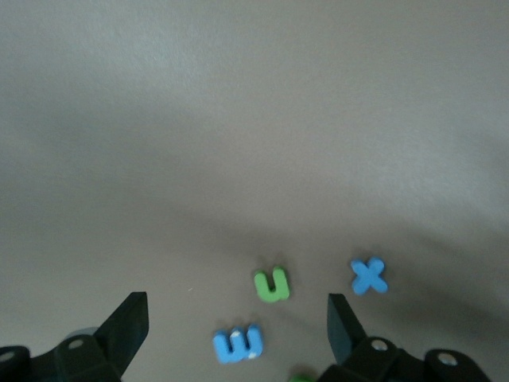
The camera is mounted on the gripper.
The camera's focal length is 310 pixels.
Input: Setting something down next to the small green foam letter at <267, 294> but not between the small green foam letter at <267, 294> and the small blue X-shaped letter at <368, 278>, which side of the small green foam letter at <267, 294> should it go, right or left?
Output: Left.
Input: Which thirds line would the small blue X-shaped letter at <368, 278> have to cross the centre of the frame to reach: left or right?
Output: Left.
